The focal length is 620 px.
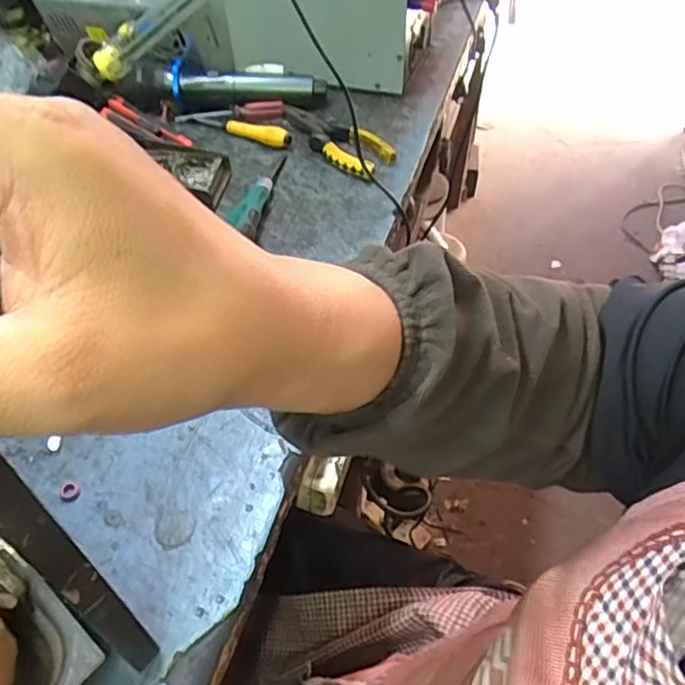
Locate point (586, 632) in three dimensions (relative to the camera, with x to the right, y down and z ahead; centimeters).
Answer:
(9.8, 11.7, 24.8)

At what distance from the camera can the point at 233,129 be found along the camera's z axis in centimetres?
68.3

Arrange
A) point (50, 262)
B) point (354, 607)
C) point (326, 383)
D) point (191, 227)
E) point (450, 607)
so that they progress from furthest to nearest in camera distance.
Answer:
1. point (354, 607)
2. point (450, 607)
3. point (326, 383)
4. point (191, 227)
5. point (50, 262)

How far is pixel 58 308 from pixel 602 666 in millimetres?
230

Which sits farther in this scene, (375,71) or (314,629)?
(375,71)

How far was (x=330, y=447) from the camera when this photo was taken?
25.2 centimetres

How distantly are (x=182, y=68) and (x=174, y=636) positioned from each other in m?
0.60

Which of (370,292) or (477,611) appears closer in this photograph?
(370,292)

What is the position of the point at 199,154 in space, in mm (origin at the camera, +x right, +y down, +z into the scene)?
(-145, -191, 630)

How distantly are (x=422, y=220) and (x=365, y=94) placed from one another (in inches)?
27.94

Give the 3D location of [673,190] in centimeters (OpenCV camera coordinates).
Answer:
(112.2, -51.4, 210.1)

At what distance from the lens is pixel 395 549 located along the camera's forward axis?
67.1cm

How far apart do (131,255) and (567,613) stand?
9.04 inches

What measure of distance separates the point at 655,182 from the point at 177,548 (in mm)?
2224

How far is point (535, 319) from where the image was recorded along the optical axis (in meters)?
0.29

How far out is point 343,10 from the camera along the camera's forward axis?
0.70 m

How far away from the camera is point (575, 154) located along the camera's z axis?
2.31m

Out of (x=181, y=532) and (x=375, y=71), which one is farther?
(x=375, y=71)

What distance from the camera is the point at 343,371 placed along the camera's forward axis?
208 mm

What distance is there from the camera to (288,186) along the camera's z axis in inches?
24.39

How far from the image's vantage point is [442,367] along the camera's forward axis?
0.743 feet

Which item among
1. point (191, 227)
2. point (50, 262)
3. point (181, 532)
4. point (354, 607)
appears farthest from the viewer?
point (354, 607)

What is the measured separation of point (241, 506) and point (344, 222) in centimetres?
28.9
